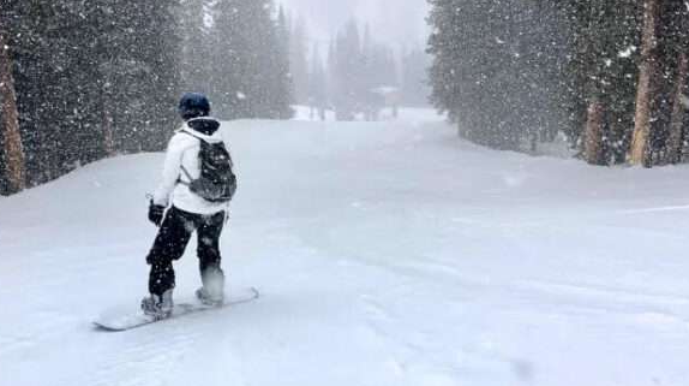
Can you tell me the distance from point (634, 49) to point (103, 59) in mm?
19746

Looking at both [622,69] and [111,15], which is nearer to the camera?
[622,69]

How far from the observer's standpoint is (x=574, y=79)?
19.5 m

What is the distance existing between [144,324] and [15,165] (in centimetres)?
1436

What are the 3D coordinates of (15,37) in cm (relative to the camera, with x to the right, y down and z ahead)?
(-970, -456, 1645)

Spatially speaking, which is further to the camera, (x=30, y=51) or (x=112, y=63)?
(x=112, y=63)

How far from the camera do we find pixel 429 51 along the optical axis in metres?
32.8

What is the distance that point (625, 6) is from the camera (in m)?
16.6

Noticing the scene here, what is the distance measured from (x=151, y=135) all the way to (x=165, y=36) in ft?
16.8

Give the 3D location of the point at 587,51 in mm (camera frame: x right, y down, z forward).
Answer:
(7563, -4411, 17940)

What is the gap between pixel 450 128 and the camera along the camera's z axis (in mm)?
44242

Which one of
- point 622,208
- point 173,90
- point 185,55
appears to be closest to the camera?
point 622,208

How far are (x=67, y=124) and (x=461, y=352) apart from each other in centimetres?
2145

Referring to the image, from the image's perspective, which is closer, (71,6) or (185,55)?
(71,6)

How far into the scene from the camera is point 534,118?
31.2 meters

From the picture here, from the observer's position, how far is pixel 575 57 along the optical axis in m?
18.5

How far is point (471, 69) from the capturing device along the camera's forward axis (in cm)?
3047

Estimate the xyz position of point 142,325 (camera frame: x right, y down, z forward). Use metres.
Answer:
(-1.93, 1.26, 5.35)

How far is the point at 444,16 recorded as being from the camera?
34.6 meters

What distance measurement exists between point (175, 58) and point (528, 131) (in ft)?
66.9

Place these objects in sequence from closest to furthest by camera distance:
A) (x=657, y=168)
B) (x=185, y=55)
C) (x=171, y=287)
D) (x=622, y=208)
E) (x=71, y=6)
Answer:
(x=171, y=287) < (x=622, y=208) < (x=657, y=168) < (x=71, y=6) < (x=185, y=55)

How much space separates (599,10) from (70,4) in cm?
1714

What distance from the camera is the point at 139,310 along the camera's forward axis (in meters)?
5.84
